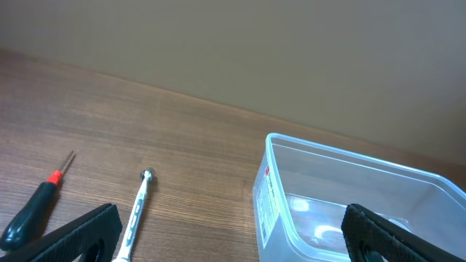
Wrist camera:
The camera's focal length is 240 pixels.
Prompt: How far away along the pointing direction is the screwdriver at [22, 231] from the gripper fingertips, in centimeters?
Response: ~8.0 cm.

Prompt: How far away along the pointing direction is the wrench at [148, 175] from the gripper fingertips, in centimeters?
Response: ~18.3 cm.

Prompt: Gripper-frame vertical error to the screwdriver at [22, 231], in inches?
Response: 4.1 in down.

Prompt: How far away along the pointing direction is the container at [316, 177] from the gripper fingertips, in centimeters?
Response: ~23.2 cm.

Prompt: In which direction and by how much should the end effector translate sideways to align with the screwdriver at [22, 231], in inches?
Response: 7.6 in left.

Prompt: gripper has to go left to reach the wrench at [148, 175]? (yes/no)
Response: Yes.

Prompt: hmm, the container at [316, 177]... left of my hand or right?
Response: Right.

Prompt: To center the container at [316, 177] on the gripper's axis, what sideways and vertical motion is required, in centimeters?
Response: 13.0 cm right, then 15.7 cm down.

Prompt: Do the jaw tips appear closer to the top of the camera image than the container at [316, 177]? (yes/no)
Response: No.

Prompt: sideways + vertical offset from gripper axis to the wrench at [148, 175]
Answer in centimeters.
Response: 11.3 cm left, then 11.6 cm down.

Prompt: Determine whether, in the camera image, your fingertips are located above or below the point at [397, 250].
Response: Above.

